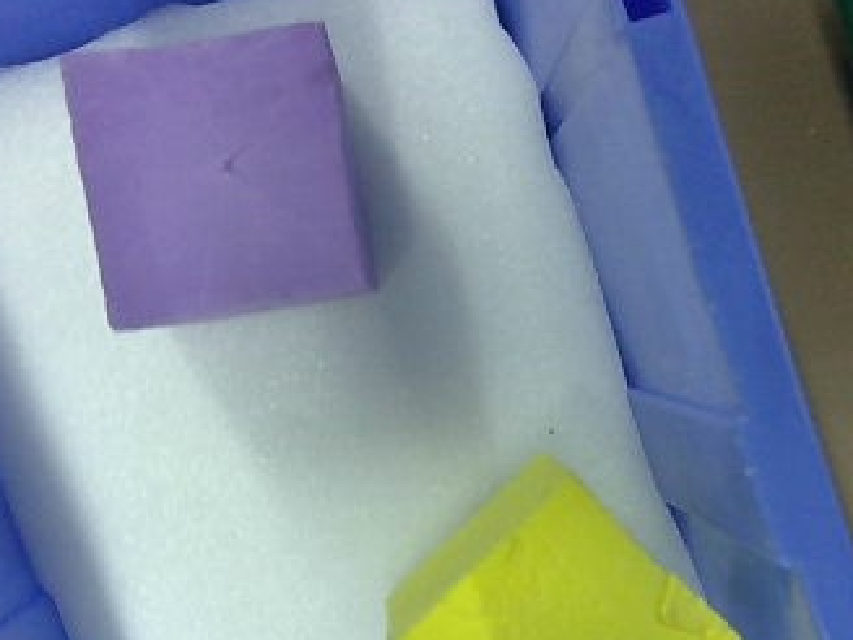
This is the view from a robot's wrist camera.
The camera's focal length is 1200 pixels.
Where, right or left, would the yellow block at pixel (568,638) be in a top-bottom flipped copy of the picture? right
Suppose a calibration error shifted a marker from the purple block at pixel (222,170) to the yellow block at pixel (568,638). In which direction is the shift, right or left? right
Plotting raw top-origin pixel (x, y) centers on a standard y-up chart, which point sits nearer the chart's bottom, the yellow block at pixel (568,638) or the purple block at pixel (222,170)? the purple block
